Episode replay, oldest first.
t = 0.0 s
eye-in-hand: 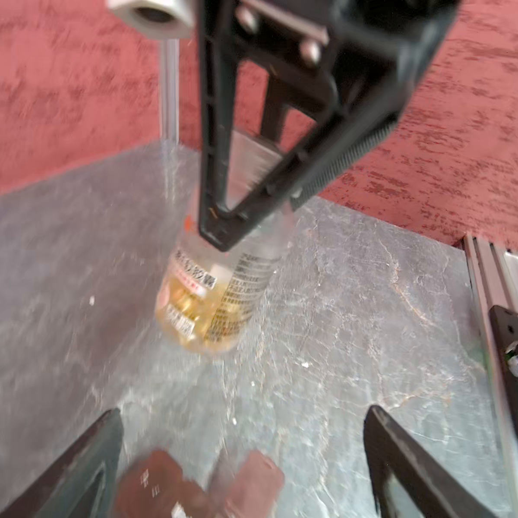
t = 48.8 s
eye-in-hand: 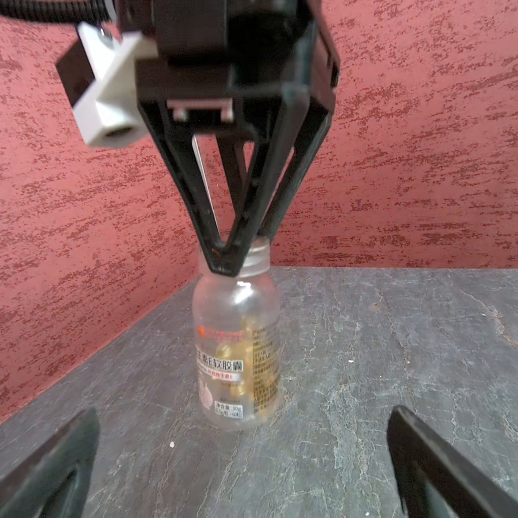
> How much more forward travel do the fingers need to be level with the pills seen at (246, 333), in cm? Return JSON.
{"estimate_cm": 5.7}
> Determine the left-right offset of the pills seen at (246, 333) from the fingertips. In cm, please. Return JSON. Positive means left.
{"left_cm": -0.4}
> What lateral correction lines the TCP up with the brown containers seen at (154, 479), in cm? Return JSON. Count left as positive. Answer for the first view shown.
{"left_cm": 5.9}
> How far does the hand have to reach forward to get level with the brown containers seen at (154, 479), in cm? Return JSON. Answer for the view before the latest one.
{"estimate_cm": 5.4}
